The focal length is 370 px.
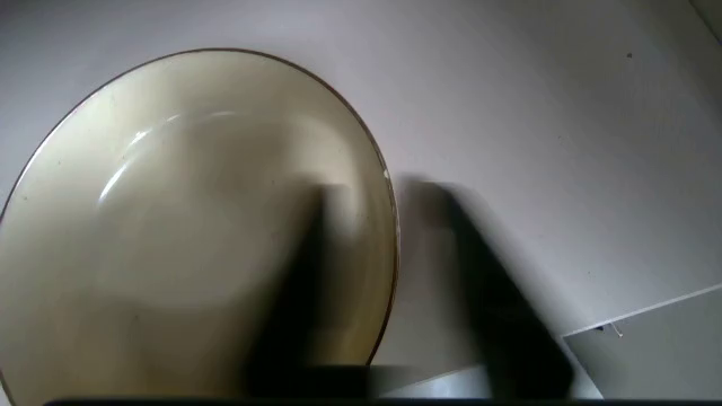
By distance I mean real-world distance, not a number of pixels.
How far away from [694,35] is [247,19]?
0.659 ft

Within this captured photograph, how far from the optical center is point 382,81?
0.572 ft

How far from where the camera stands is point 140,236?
6.14 inches

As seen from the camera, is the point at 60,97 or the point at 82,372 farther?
the point at 60,97

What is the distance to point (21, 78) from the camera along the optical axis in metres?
0.21

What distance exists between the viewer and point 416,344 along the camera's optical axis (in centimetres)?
13.2

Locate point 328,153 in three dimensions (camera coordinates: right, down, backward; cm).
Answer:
(-1.2, -1.8, -14.5)

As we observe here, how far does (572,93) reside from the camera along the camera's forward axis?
0.16 metres

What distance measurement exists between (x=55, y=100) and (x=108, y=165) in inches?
3.33

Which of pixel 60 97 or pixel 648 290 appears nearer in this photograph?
pixel 648 290

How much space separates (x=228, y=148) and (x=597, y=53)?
166mm

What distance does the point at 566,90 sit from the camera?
0.16 meters

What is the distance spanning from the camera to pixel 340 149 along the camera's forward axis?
0.471ft

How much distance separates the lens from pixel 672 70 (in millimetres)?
152

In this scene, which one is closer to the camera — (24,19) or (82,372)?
(82,372)

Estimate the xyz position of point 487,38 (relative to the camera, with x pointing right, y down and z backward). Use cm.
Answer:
(6.0, -7.6, -17.2)

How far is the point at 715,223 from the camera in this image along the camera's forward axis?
13.6cm

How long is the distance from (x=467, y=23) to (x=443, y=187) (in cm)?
8.4

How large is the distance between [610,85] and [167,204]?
0.20 metres

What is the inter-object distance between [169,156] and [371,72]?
99 mm

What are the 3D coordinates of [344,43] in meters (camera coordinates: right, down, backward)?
(-0.007, -0.078, -0.182)
